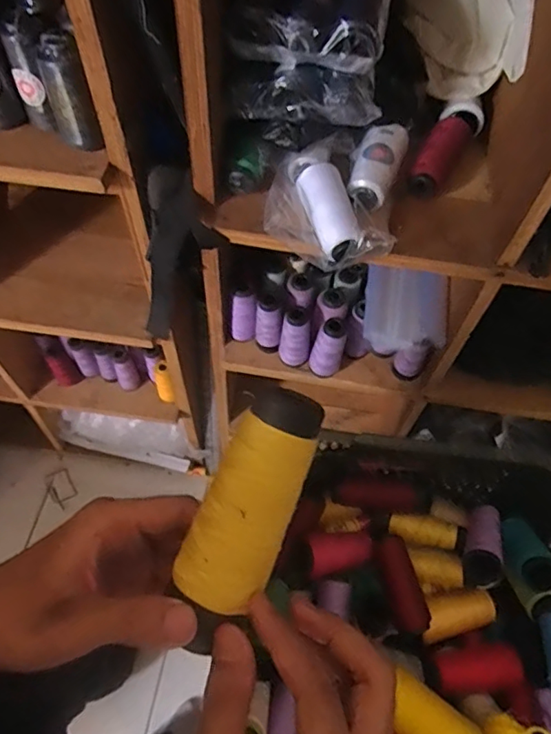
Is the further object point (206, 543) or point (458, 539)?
point (458, 539)

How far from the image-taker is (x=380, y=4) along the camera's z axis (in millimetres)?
506

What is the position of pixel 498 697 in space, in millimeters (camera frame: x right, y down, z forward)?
(264, 391, 631)

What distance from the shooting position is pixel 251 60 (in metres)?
0.530

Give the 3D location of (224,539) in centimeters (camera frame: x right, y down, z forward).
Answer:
(-2.2, 7.4, 23.0)

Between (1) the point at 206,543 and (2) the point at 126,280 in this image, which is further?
(2) the point at 126,280

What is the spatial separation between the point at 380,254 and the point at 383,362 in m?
0.352

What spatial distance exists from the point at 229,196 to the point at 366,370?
1.224 ft

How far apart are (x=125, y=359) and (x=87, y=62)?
0.636 metres

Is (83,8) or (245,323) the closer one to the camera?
(83,8)

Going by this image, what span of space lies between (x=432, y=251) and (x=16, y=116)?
0.480 m

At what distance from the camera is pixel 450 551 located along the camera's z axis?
67.3 centimetres

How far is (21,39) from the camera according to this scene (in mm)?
522

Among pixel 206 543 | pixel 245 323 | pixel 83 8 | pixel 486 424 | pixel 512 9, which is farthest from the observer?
pixel 486 424

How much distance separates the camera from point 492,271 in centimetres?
58.7

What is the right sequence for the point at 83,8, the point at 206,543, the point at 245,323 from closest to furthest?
the point at 206,543 → the point at 83,8 → the point at 245,323

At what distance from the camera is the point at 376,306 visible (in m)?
0.742

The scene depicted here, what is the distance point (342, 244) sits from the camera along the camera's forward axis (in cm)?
54.5

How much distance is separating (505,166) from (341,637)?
1.847 feet

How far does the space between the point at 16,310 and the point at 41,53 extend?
1.545ft

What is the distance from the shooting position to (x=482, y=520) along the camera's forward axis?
686 mm

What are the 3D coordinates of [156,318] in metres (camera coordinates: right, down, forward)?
(-0.174, -0.071, 0.778)

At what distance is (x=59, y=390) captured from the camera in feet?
3.685
